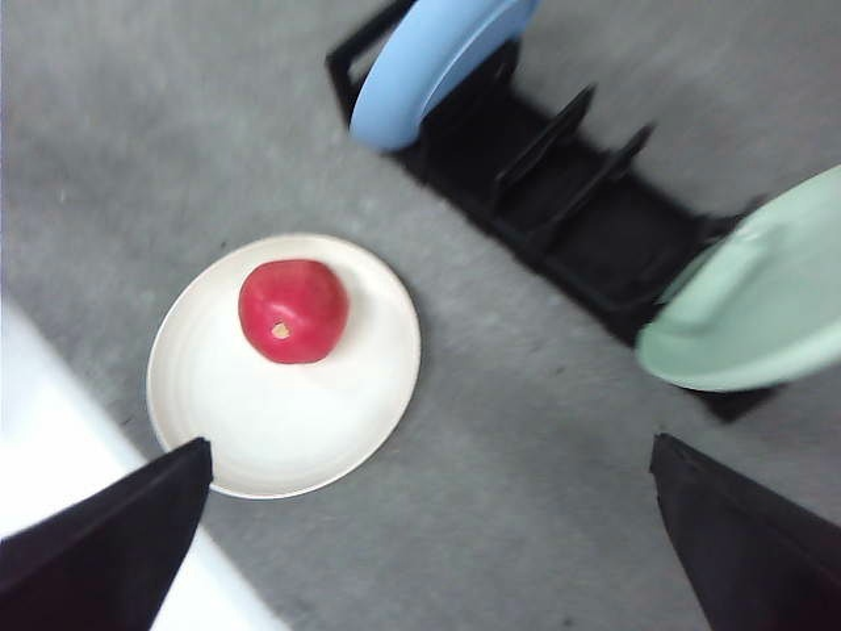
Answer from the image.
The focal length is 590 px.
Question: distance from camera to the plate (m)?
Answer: 0.440 m, roughly.

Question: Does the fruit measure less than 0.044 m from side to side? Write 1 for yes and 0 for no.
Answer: 0

